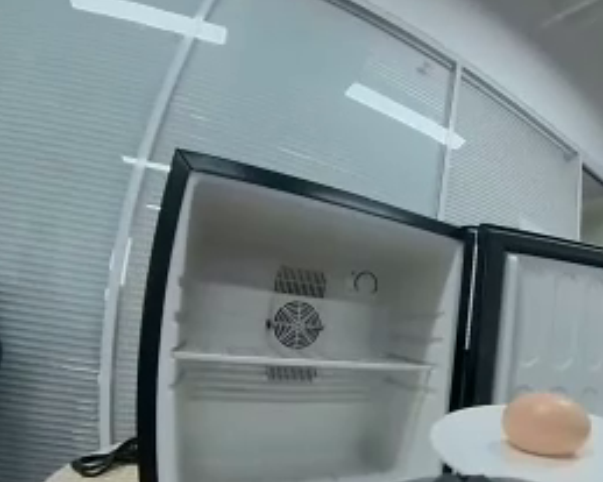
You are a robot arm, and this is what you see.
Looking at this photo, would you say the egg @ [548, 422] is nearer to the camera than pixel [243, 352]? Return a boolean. True
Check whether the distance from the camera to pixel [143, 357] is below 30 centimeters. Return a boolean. False
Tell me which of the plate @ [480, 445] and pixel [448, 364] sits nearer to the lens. The plate @ [480, 445]
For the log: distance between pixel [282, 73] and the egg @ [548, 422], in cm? Around 140.1 centimeters
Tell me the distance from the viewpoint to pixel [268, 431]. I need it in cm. Around 57.8 centimeters
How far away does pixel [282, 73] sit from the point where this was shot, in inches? Around 52.5 inches
